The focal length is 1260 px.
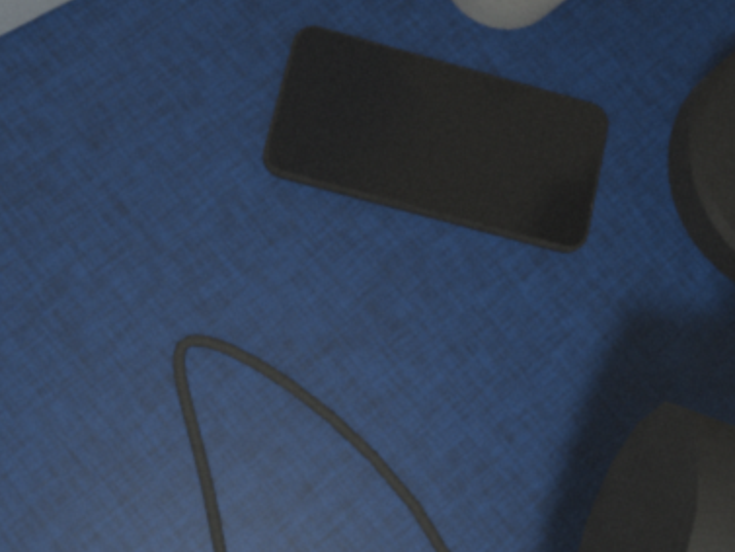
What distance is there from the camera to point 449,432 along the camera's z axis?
56.0cm

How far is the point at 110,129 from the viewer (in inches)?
22.23

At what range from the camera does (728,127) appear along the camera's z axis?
1.872ft

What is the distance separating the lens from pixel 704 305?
1.934ft

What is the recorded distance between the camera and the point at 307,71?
1.885 ft

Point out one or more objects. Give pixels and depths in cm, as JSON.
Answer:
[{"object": "phone", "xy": [437, 139], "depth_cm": 57.7}]

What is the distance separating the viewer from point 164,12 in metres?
0.579

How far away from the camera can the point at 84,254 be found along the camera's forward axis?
21.74 inches

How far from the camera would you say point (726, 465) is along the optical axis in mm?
358
